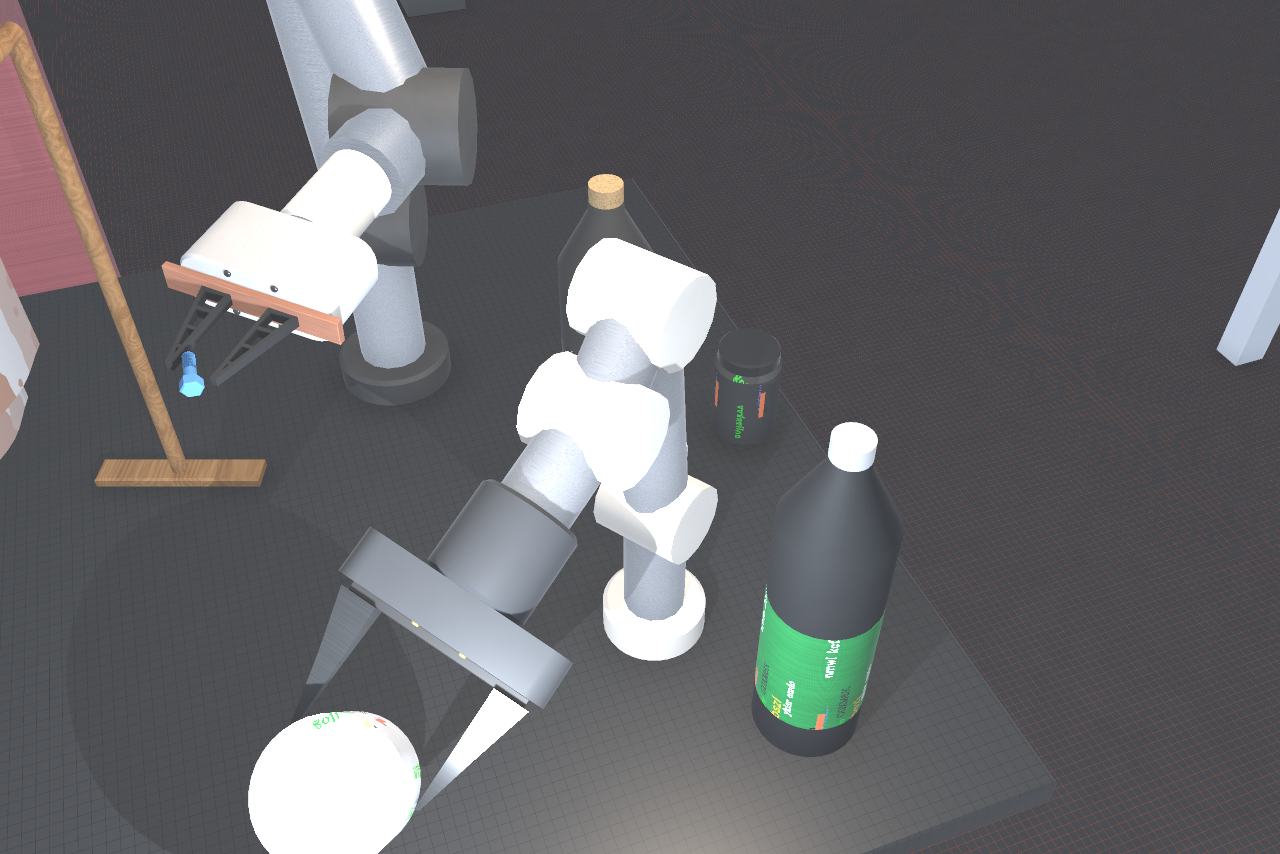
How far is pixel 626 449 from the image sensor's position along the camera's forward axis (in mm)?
714

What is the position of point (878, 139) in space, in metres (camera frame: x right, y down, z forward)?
(0.680, -0.819, 3.271)

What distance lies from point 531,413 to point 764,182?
249.5 cm

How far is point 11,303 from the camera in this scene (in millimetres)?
806

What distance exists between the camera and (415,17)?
3854 millimetres

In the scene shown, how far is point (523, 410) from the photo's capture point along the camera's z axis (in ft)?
2.388

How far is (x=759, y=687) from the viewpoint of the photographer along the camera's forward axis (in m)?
0.906

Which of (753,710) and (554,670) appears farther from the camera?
(753,710)

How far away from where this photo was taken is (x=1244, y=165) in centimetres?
317.6

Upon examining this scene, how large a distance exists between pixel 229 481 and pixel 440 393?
9.26 inches

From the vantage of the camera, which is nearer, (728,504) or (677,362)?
(677,362)

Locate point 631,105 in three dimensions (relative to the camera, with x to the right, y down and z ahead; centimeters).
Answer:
(-2.5, -95.6, 341.2)

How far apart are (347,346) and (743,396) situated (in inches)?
17.14

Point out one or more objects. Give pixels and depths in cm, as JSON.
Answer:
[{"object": "jar", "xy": [334, 785], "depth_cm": 63.3}, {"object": "bolt", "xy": [190, 377], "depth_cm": 69.5}]

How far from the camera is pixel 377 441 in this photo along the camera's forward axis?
3.873ft

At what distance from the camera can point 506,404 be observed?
122.3cm

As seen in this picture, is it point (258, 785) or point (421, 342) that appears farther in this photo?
point (421, 342)

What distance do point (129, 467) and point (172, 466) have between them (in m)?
0.049
